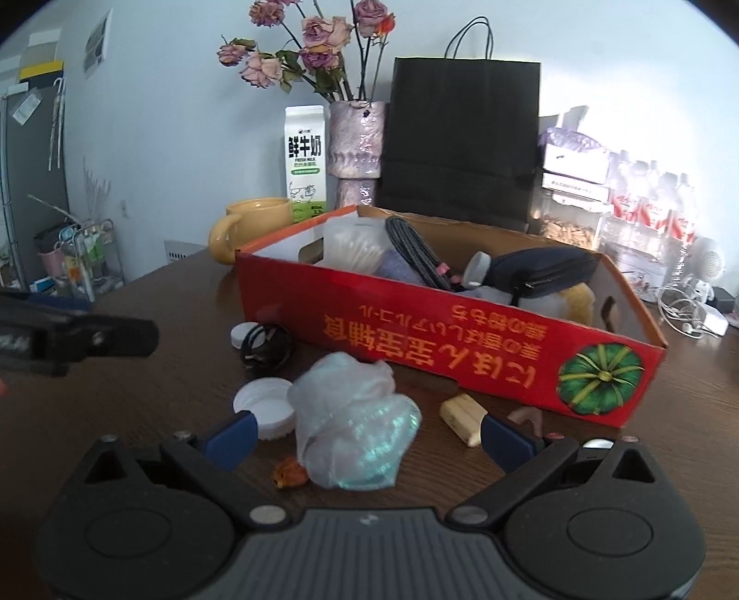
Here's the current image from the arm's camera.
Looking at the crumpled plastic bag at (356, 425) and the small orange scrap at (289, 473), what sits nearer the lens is the crumpled plastic bag.
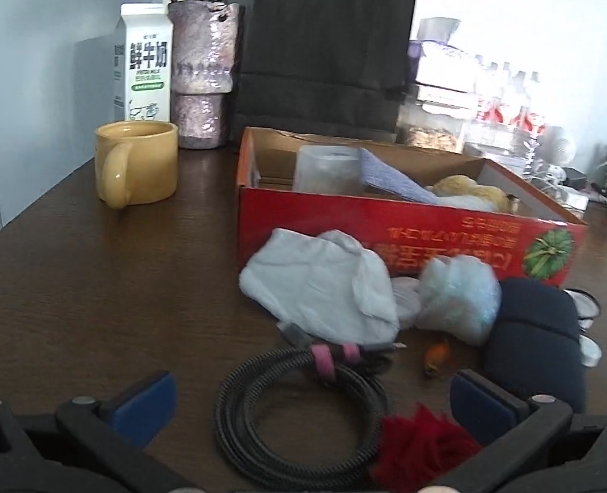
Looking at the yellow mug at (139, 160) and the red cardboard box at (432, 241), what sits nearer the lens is the red cardboard box.
